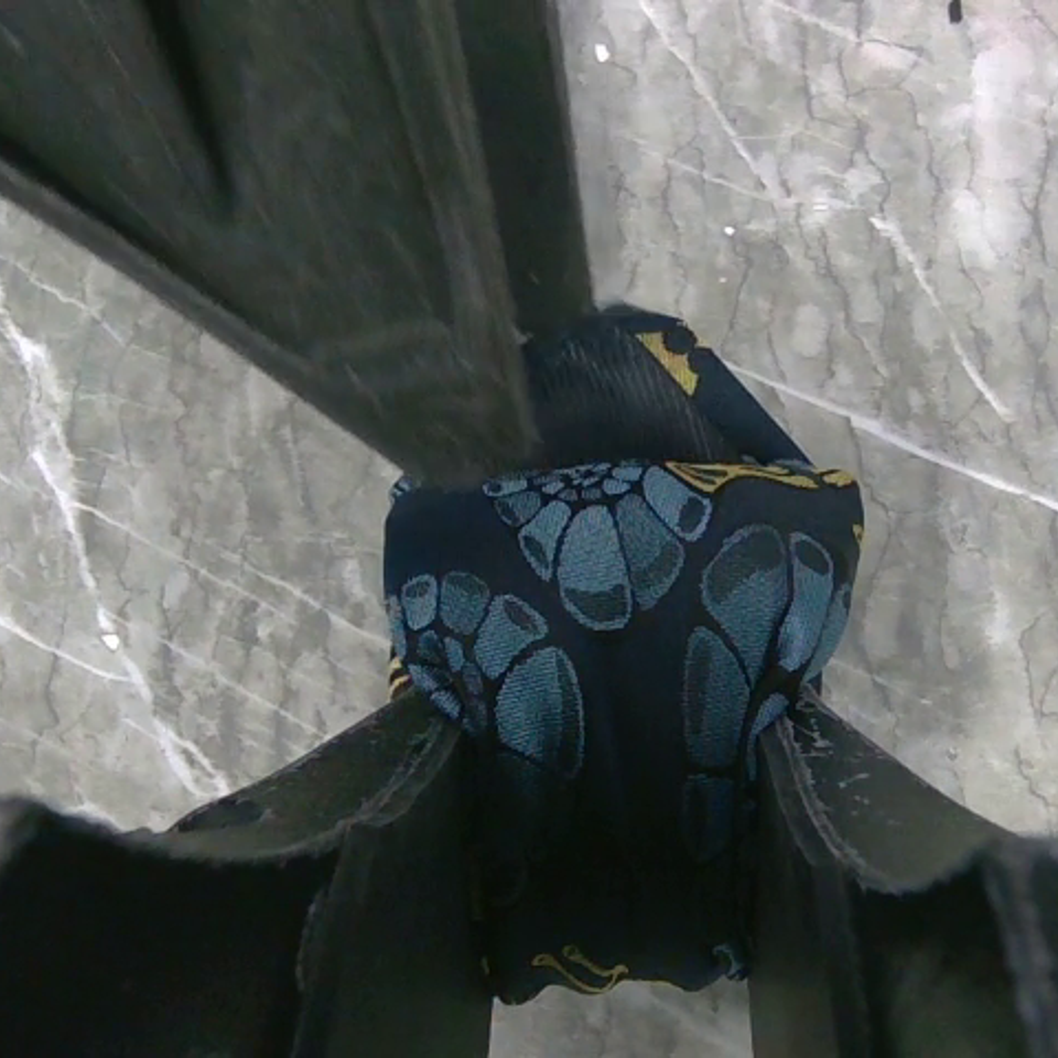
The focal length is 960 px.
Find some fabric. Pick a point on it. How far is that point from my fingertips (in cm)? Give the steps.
Where the fingertips would meet: at (635, 647), depth ≈ 14.9 cm
Fabric: at (620, 585), depth ≈ 10.3 cm
Forward = object depth - fingertip depth = 10.3 - 14.9 = -4.6 cm
Right of the fingertips ≈ 0.0 cm
Down from the fingertips ≈ -1.2 cm
Distance = √(forward² + right² + down²) = √((-4.6)² + 0.0² + (-1.2)²) = 4.8 cm
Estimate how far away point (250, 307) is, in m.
0.087
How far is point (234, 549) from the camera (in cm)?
17.6
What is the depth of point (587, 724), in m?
0.102
